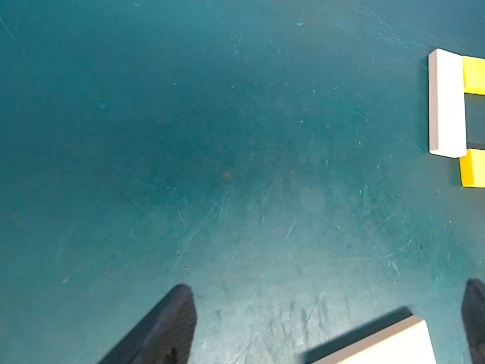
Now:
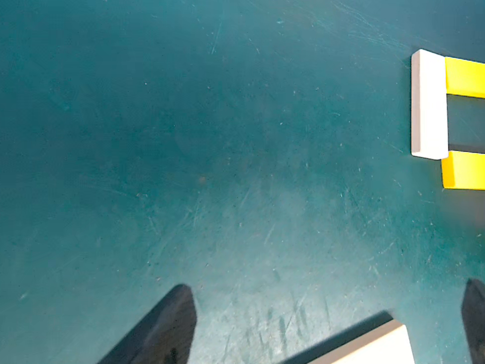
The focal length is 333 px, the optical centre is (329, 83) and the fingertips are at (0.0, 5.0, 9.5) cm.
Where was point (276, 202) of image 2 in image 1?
[298, 198]
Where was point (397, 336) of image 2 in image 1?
[415, 332]
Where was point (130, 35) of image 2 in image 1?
[160, 38]
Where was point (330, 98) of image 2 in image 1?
[349, 97]
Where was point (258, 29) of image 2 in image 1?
[279, 31]
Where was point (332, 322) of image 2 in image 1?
[353, 316]
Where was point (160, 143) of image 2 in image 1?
[187, 139]
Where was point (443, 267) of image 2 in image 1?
[463, 265]
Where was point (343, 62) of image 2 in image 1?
[361, 62]
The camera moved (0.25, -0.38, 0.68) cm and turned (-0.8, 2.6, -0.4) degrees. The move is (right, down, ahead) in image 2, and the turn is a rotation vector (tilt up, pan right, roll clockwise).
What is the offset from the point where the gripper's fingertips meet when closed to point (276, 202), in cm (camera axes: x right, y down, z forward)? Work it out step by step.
Match in image 1: (298, 198)
Lens distortion: small
Corrected for the turn = (298, 198) rotated by (0.8, -2.6, 0.4) degrees = (282, 193)
Parallax in y = 193 - 202 = -9 px, too small to triangulate
Estimated depth ≈ 22.1 cm
Right of the camera ≈ -3.5 cm
Down from the camera ≈ 7.4 cm
Offset = (right, down, depth) - fingertips = (-3.5, 7.4, 22.1) - (0.0, 5.0, 9.5) = (-3.5, 2.4, 12.6) cm
Between the fingers? no
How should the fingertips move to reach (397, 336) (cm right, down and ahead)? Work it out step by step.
Match in image 1: (415, 332)
Lens distortion: small
Corrected for the turn = (415, 332) rotated by (0.8, -2.6, 0.4) degrees = (397, 323)
Parallax in y = 323 - 336 = -13 px
Pixels from centre = 323 - 83 = 240 px
Depth = (focal length × move down - pixels from centre × move ahead) / parallax = (333 × (-0.38) - 240 × 0.68) / (-13) = (-126.54 - 163.2) / (-13) = -289.74 / (-13) = 22.3 cm
Right of the camera ≈ 4.6 cm
Down from the camera ≈ 15.9 cm
Offset = (right, down, depth) - fingertips = (4.6, 15.9, 22.3) - (0.0, 5.0, 9.5) = (4.6, 10.9, 12.8) cm
Between the fingers? no
